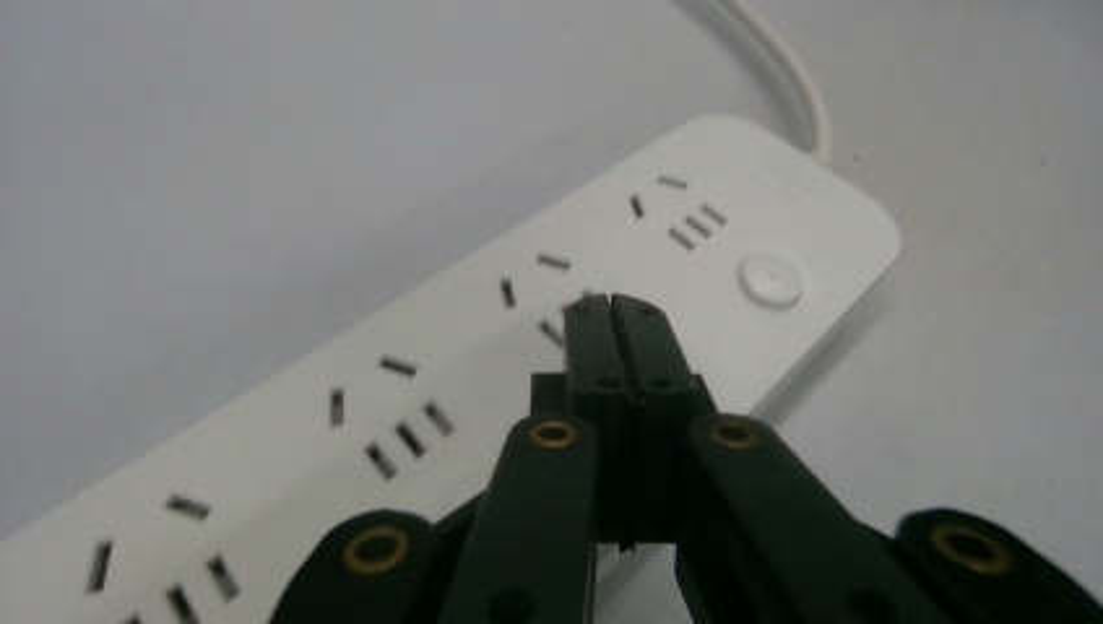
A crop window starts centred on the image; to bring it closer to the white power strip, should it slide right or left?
right

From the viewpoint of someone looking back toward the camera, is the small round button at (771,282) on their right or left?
left

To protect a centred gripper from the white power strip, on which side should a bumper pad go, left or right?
right

